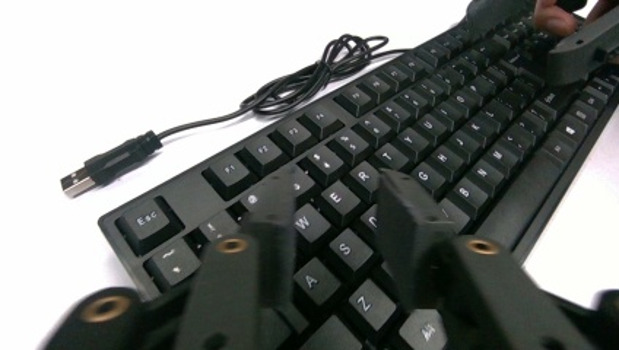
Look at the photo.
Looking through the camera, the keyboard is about 0.184 m away.
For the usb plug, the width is 0.012 m.
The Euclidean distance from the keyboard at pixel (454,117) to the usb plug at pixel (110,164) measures 0.184 m.
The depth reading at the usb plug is 0.148 m.
